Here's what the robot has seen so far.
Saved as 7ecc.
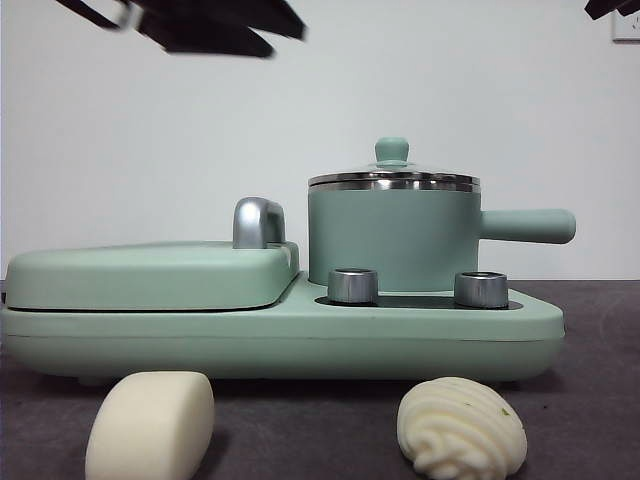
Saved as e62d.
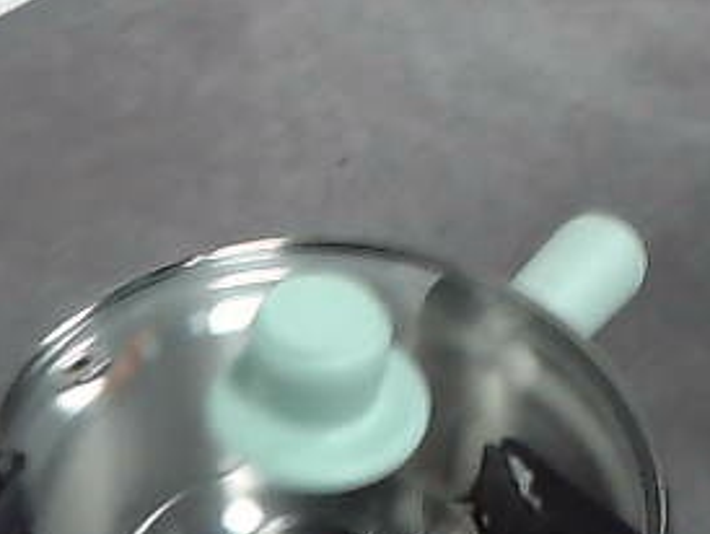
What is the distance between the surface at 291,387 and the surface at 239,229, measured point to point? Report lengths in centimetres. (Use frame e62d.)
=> 33.1 cm
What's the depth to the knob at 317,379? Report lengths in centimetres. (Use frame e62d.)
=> 25.4 cm
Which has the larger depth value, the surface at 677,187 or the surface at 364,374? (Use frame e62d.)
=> the surface at 677,187
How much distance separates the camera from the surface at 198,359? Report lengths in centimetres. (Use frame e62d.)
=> 32.8 cm
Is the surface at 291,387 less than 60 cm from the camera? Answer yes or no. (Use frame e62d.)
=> yes
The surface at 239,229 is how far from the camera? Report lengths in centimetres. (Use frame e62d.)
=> 58.2 cm
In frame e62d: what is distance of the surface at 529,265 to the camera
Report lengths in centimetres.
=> 38.4 cm
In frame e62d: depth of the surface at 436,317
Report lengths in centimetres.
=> 33.8 cm
